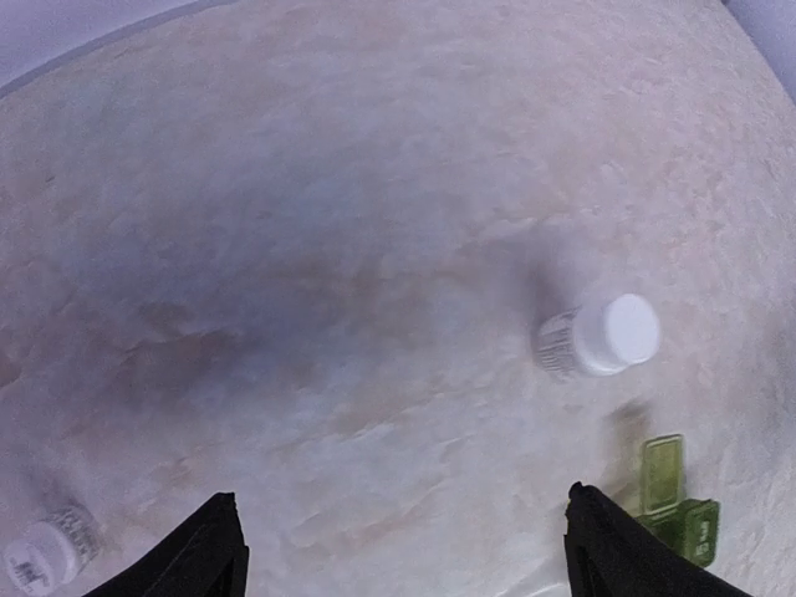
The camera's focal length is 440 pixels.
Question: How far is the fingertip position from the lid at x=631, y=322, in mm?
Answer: 117 mm

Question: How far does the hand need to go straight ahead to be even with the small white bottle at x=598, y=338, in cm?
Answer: 7.4 cm

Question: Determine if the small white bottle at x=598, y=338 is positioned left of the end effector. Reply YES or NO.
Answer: NO

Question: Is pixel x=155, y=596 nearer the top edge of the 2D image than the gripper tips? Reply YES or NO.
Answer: NO

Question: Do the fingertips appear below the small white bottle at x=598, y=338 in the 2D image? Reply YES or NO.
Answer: YES

